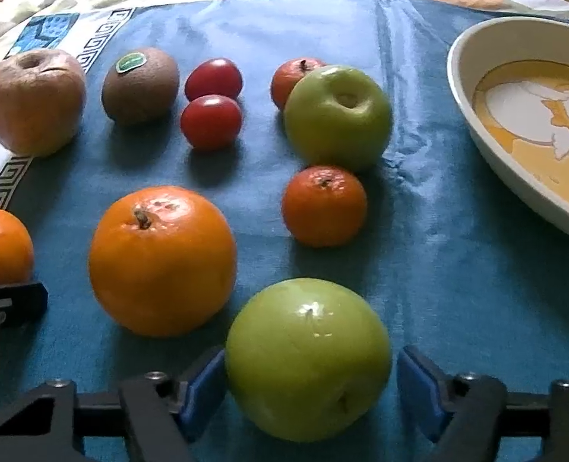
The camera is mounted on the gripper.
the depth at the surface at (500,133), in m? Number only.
0.224
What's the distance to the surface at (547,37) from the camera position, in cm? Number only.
25.2
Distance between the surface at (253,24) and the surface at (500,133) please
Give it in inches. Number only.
8.0
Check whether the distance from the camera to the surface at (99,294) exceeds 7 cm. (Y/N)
Y.
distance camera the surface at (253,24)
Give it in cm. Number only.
32.0
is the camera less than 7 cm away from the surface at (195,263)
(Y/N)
N.
